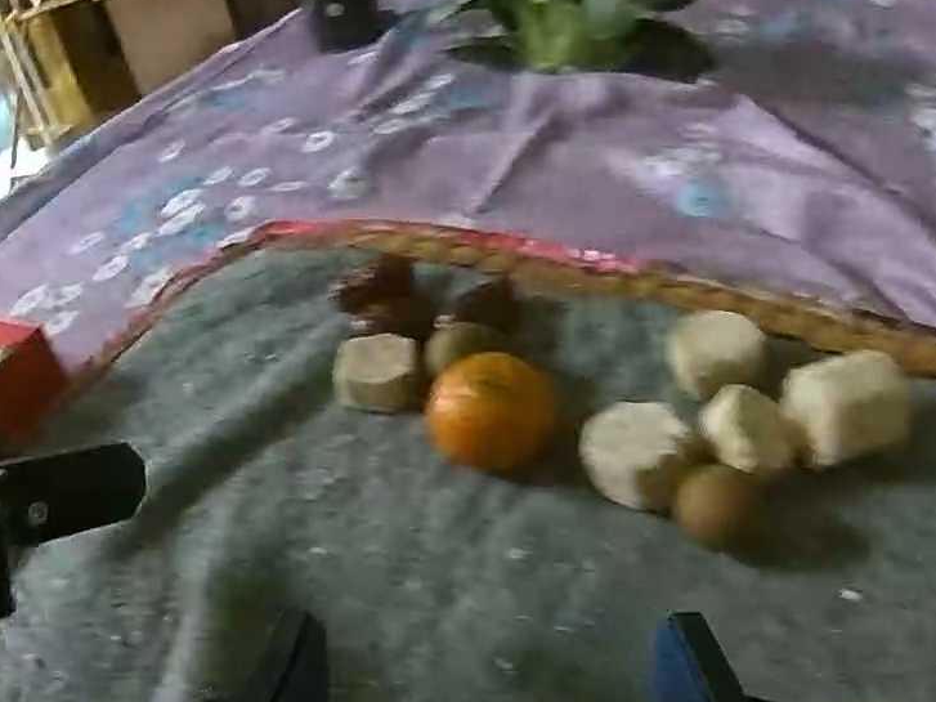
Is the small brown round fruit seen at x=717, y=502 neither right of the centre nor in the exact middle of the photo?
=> No
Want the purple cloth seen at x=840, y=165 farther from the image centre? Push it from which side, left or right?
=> Left
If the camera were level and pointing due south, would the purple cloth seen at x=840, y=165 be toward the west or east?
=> West
